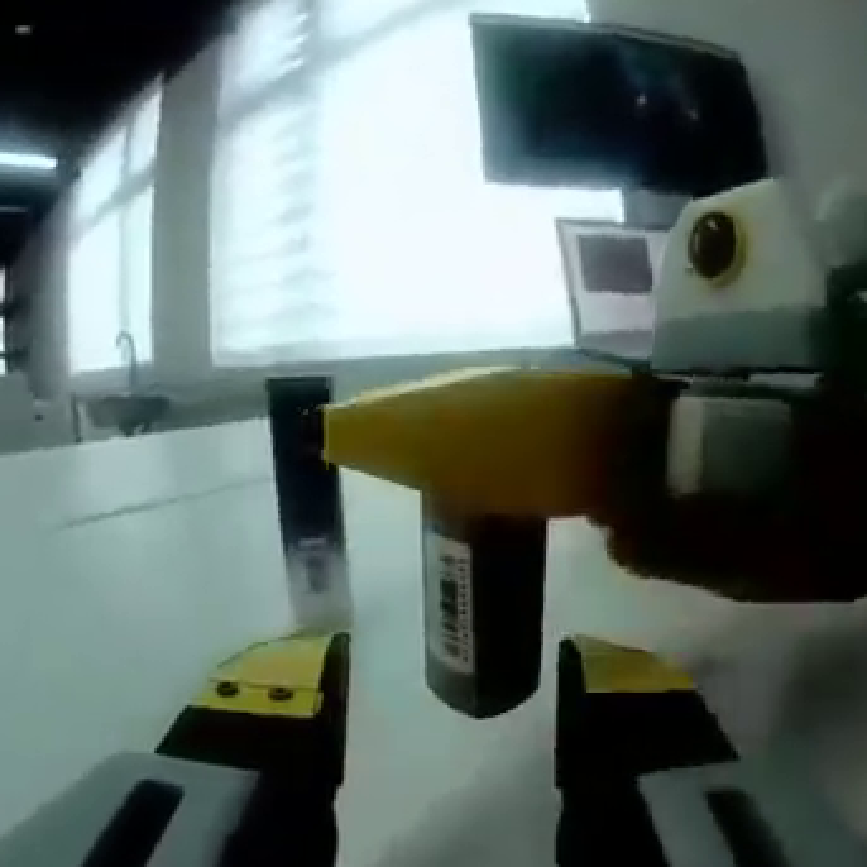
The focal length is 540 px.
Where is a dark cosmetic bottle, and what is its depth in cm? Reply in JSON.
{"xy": [484, 612], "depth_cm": 10.8}
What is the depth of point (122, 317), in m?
2.674
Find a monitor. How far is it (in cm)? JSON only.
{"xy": [612, 102], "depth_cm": 87.0}
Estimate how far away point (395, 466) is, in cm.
8.9
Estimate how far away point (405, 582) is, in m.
0.318
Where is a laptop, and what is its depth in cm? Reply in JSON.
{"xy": [612, 279], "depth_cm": 97.6}
